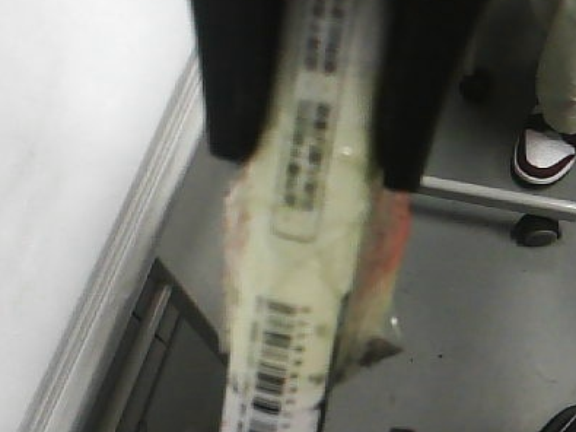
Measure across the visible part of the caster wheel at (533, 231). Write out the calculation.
Physical span ≈ 7.6 cm
Opposite edges: (511, 231), (560, 231)
Span in pixels = 560 - 511 = 49 px
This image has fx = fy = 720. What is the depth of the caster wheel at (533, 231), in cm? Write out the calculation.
Depth = focal length × physical span / span in pixels = 720 × 7.6 / 49 = 111.7 cm
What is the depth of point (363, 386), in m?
1.12
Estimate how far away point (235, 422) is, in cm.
9.6
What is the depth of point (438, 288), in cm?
116.4
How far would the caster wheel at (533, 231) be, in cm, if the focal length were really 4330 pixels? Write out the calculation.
Depth = focal length × physical span / span in pixels = 4330 × 7.6 / 49 = 671.6 cm
